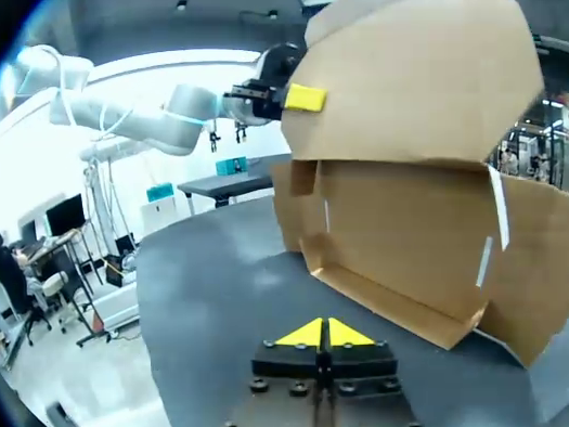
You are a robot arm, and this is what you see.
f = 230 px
Question: In this picture, how far from the camera is the box at pixel x=404, y=227?
Answer: roughly 18.5 centimeters

Question: distance camera the back panel at pixel x=427, y=73
Answer: roughly 10.1 centimeters

Question: I need to know: is the point at x=485, y=260 over 7.2 centimeters from the camera?
Answer: yes

